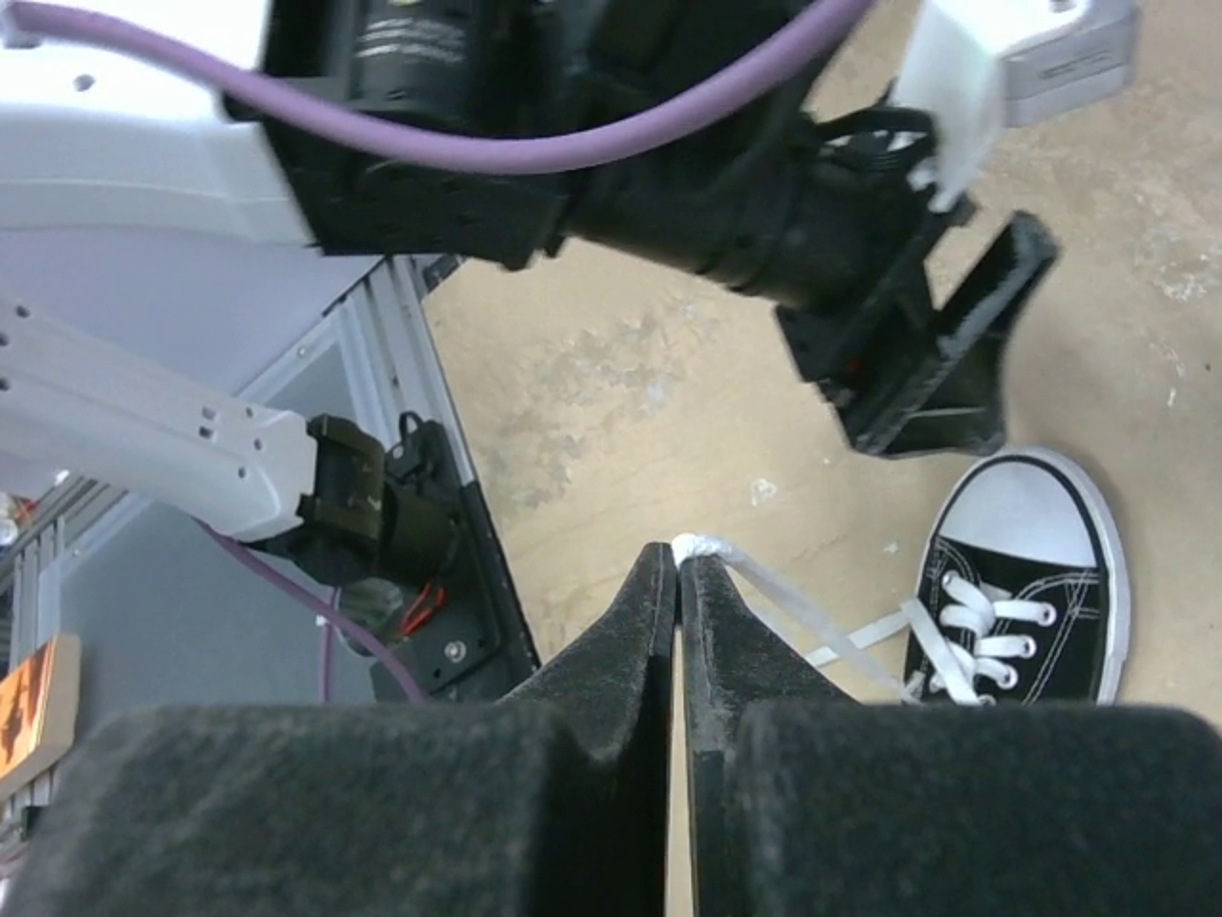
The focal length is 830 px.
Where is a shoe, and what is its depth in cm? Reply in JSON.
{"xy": [1018, 640], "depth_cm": 36.4}
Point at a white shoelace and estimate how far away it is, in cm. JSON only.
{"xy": [984, 606], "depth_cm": 37.7}
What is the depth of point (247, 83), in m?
0.204
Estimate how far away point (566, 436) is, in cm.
57.4
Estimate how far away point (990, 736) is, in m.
0.034
